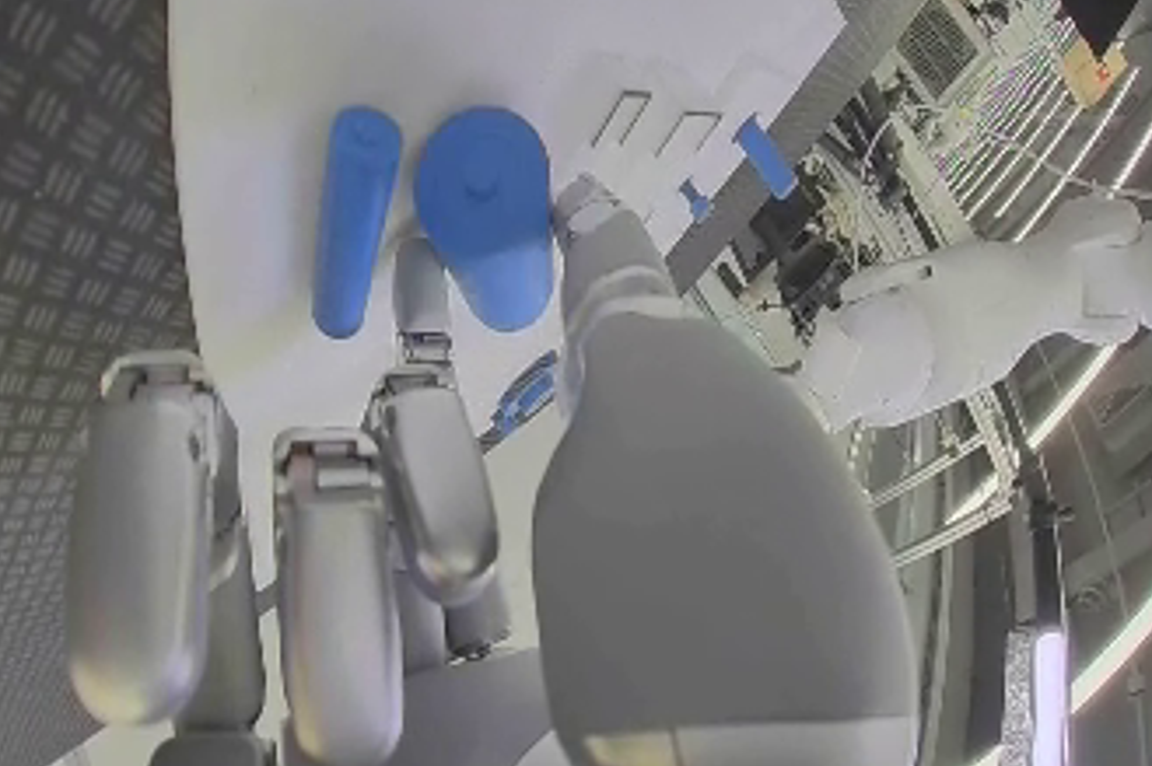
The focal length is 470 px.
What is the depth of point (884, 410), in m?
0.333
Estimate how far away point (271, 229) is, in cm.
9.4
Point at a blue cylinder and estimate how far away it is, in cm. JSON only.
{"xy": [362, 166], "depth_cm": 8.2}
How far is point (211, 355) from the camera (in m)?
0.107
